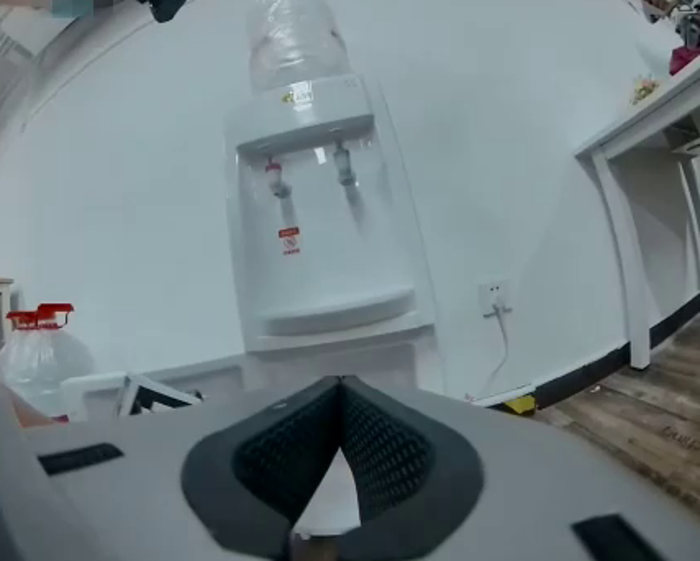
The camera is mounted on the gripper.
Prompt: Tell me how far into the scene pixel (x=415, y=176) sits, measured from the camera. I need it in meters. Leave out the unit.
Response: 0.639

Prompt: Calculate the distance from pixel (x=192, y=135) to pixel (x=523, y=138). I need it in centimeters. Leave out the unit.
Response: 111.8

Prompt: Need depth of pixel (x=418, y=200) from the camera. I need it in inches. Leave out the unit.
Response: 25.1

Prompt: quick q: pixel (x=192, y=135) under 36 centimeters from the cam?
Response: no

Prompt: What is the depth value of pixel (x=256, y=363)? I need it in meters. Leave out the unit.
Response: 0.377

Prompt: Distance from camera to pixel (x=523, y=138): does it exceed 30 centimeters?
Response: yes

